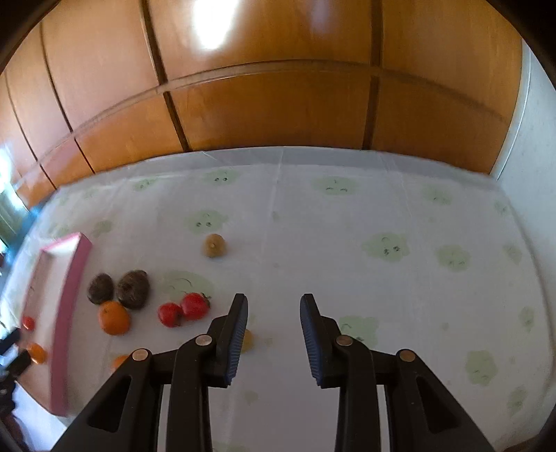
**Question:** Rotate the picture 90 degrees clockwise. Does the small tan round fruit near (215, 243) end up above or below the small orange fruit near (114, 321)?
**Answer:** Below.

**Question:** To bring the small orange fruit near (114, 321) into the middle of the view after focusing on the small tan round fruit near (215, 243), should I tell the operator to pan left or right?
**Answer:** Left.

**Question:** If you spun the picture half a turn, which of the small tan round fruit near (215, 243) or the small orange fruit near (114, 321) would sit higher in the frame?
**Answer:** The small orange fruit.

